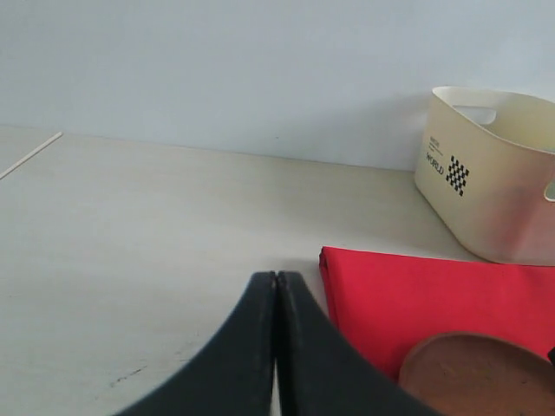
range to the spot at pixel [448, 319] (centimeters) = 35
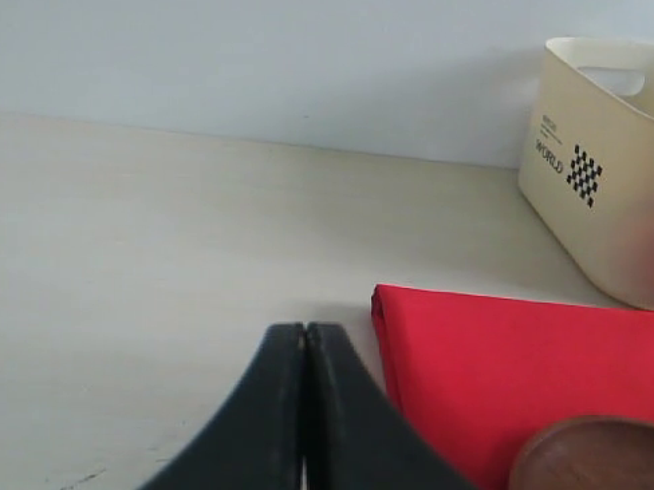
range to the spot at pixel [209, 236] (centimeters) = 49
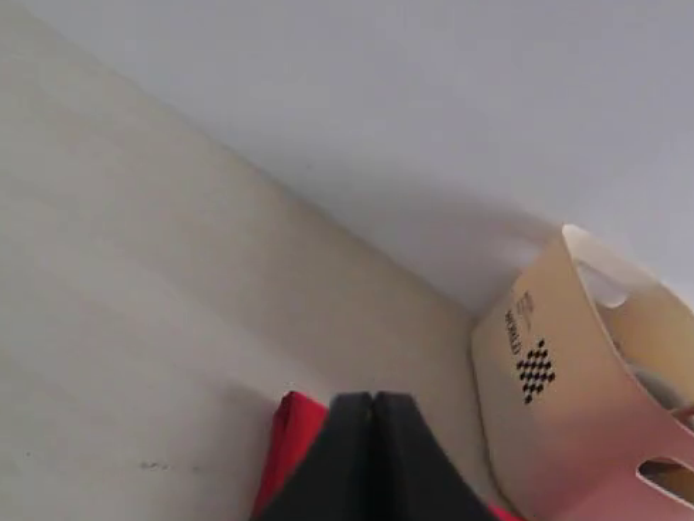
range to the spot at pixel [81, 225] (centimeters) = 47
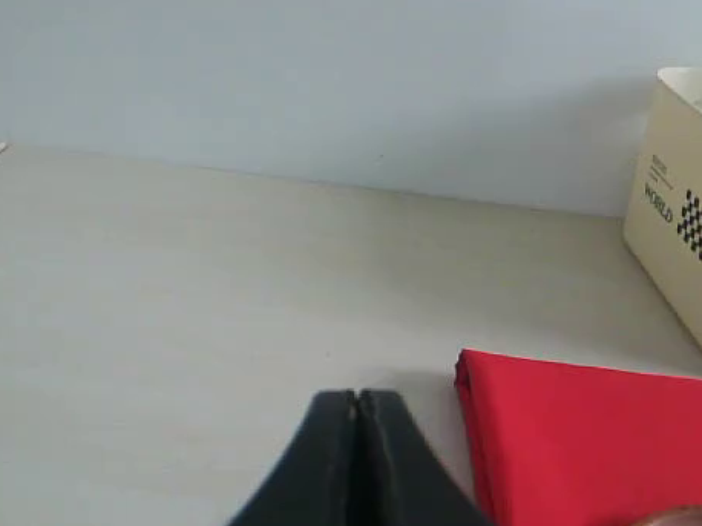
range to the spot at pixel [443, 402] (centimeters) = 41
